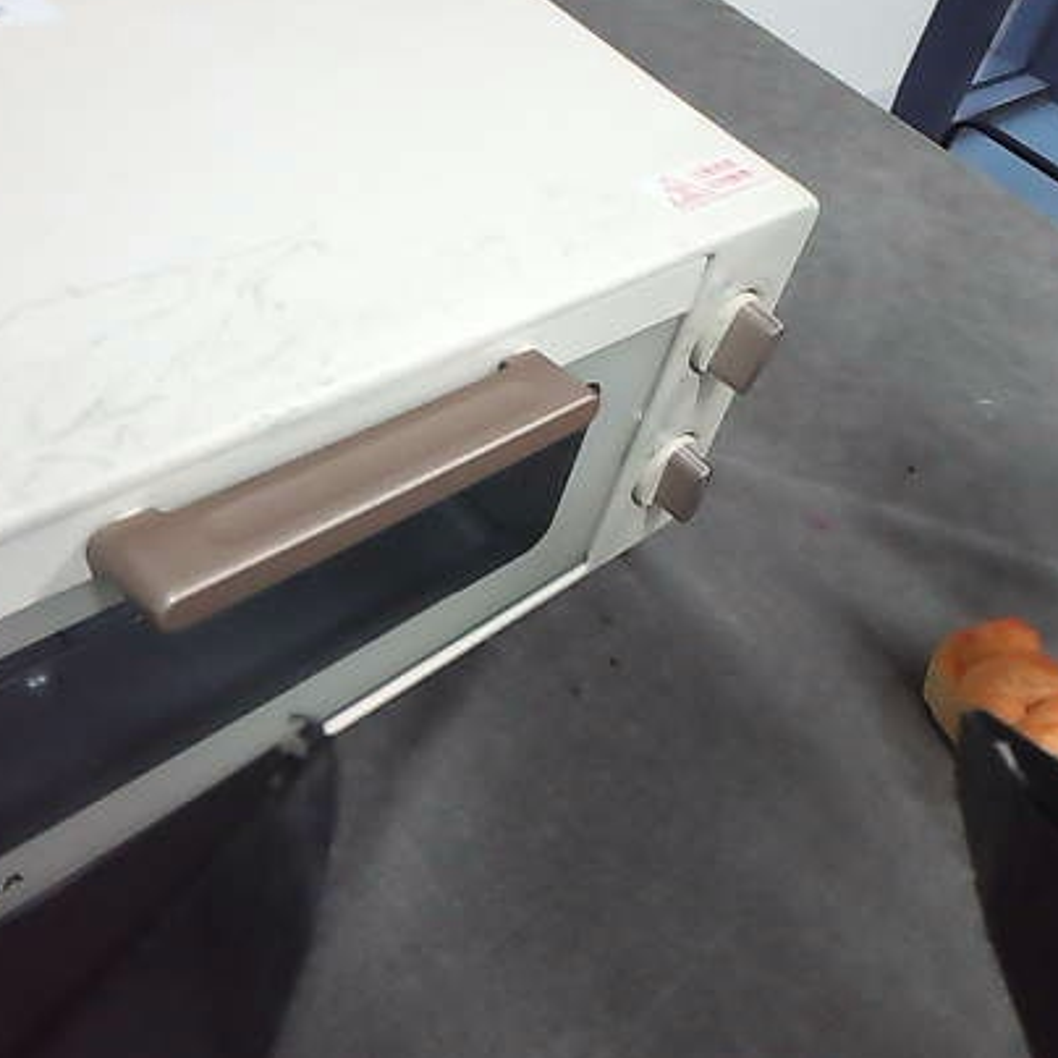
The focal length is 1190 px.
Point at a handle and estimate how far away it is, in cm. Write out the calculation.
Position in the image: (346, 491)
Edges: (114, 588), (596, 390)
Span in the image = √((596 - 114)² + (588 - 390)²) = 521 px
Real span ≈ 13.7 cm
Depth = focal length · real span / span in the image = 1190 · 13.7 / 521 = 31.3 cm
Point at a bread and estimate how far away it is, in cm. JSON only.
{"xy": [1025, 697], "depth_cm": 49.9}
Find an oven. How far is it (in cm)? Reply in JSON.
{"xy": [189, 310], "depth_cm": 29.7}
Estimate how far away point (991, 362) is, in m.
0.796
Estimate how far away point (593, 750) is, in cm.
48.6
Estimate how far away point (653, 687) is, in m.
0.518
